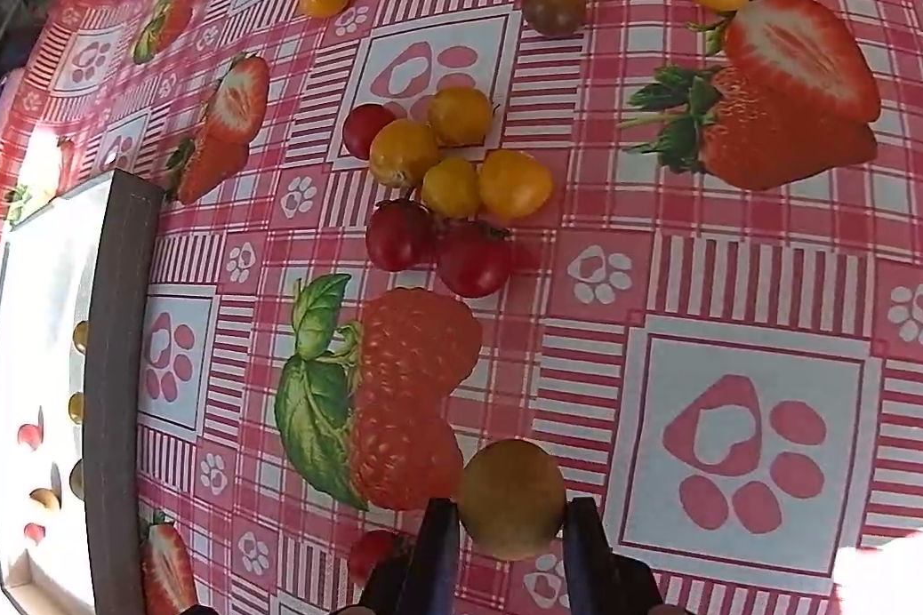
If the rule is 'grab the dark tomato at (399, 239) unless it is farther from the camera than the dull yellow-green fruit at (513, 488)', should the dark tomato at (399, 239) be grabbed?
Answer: No
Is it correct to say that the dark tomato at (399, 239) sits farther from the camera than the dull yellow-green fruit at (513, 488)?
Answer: Yes
